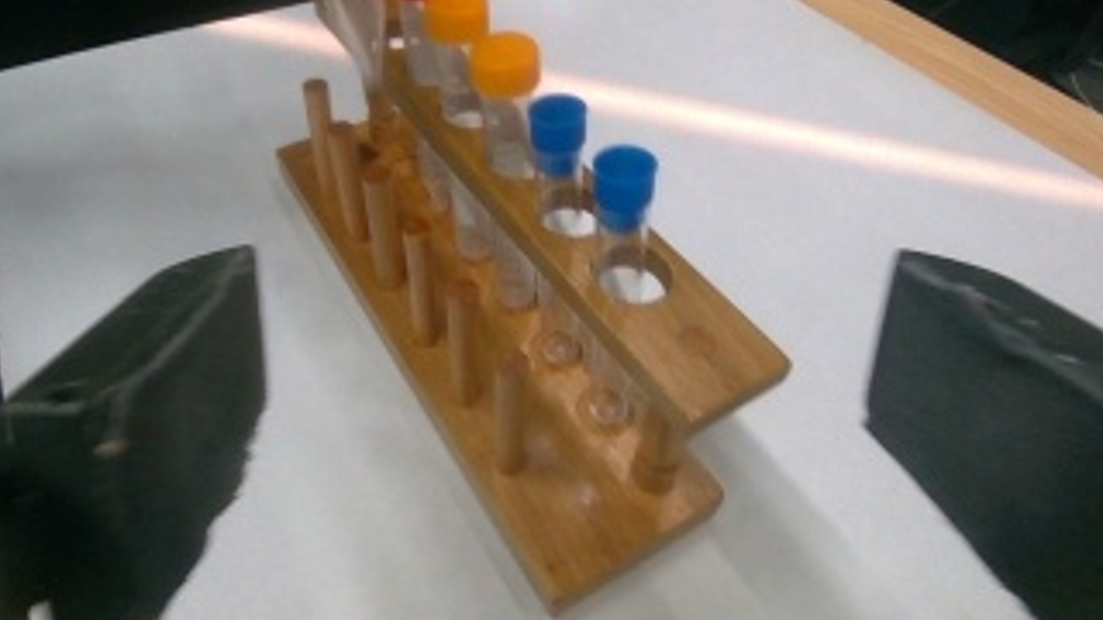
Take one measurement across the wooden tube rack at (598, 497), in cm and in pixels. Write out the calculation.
Actual size ≈ 17.1 cm
Edges: (428, 91), (691, 524)
Size in pixels = √((691 − 428)² + (524 − 91)²) = 507 px
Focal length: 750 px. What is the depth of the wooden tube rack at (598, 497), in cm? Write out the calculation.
Distance = focal length × actual size ÷ size in pixels = 750 × 17.1 ÷ 507 = 25.3 cm
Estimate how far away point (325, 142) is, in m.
0.307
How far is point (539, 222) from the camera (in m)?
0.228
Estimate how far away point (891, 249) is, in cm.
34.3
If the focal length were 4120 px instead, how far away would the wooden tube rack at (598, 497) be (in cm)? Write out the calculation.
Distance = focal length × actual size ÷ size in pixels = 4120 × 17.1 ÷ 507 = 139.0 cm
